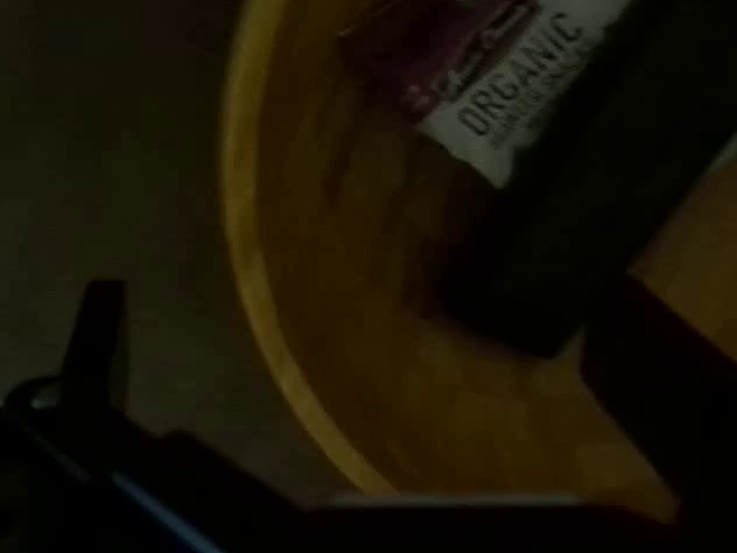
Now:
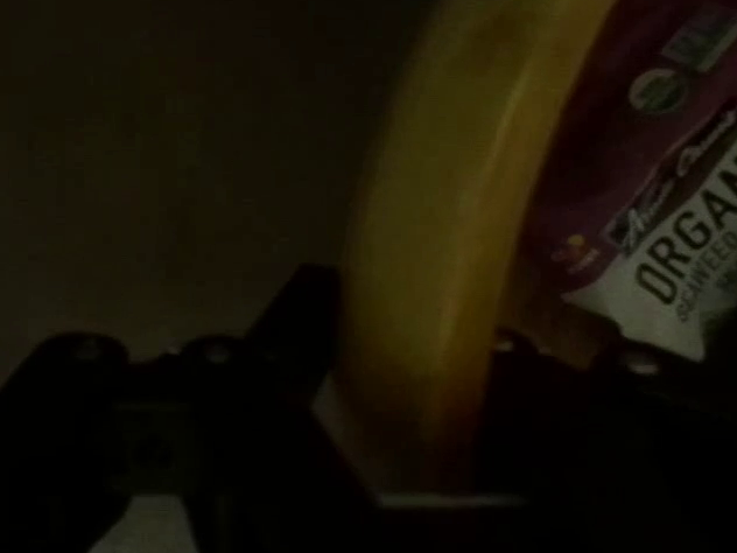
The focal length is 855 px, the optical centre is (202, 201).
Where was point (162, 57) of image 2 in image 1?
[212, 95]
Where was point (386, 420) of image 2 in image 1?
on the gripper
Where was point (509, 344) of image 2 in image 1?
on the gripper
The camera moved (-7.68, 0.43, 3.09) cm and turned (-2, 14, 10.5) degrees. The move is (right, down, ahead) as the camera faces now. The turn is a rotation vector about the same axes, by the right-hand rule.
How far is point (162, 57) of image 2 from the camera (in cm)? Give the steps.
Match in image 1: (212, 95)
Lens distortion: small
Without the rotation = (212, 95) rotated by (2, -14, -10.5) degrees = (-23, 80)
Disparity in x = -23 - 162 = -185 px
Pixels from centre = -23 - 202 = -225 px
Depth = (focal length * move right - pixels from centre * move ahead) / disparity = (855 * (-7.68) - (-225) * 3.09) / (-185) = (-6566.4 - (-695.25)) / (-185) = -5871.15 / (-185) = 31.7 cm
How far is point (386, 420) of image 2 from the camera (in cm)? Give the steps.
Match in image 1: it moves with the camera, so can't triangulate
Depth ~ 10.2 cm
